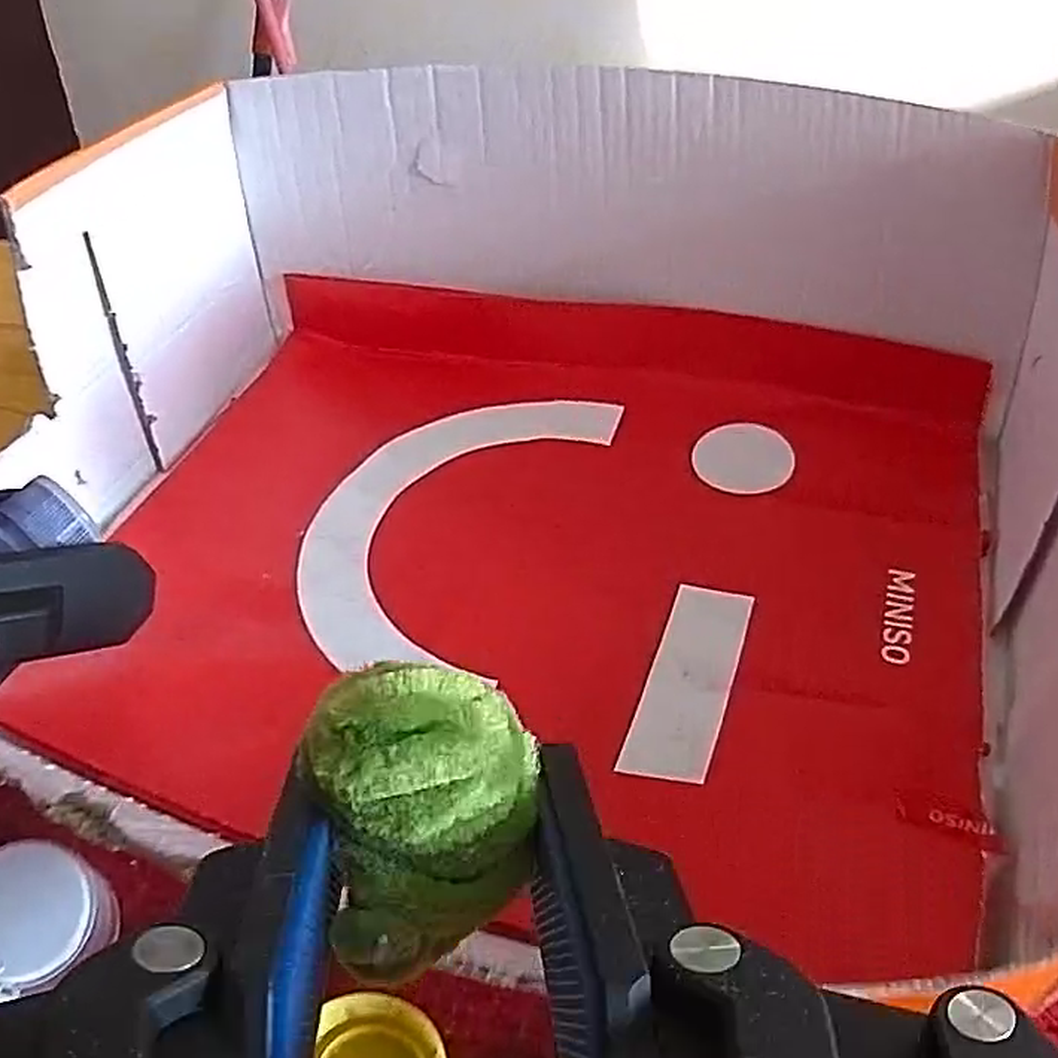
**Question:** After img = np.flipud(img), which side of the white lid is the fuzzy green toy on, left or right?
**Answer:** right

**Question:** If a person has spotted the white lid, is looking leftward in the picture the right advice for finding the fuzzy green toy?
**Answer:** no

